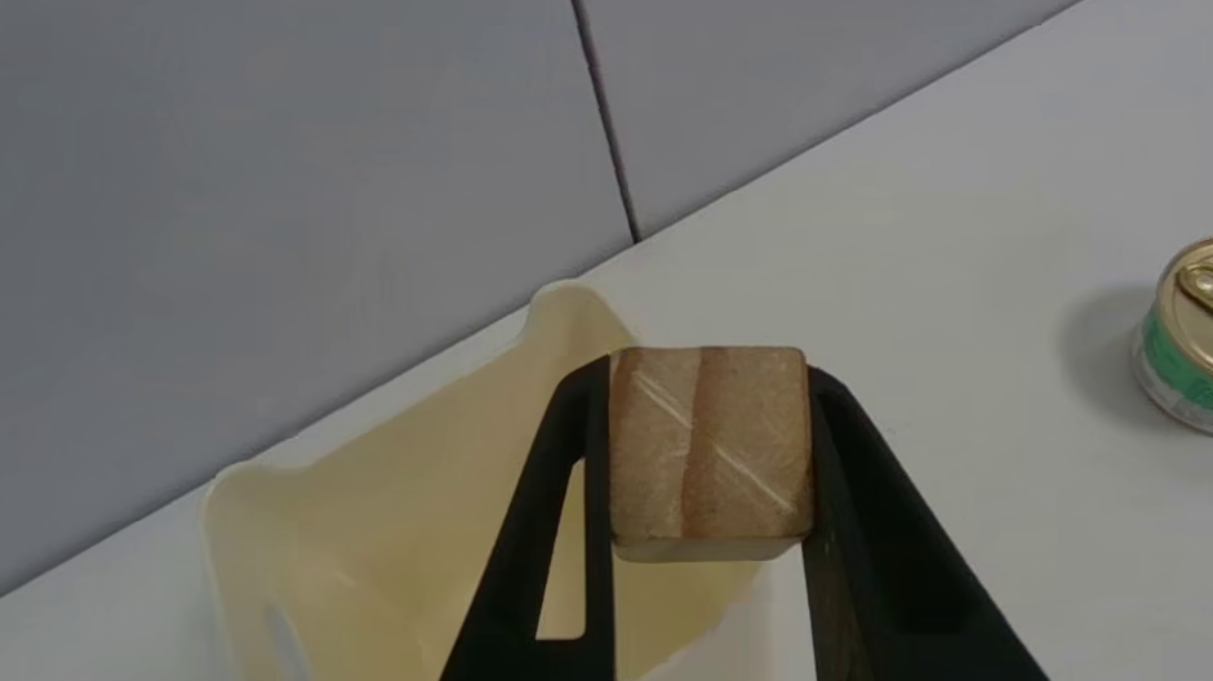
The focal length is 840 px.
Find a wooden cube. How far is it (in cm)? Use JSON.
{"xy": [710, 445], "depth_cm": 11.2}
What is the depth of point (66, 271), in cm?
26.7
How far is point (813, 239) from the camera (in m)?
0.38
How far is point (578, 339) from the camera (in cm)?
23.7
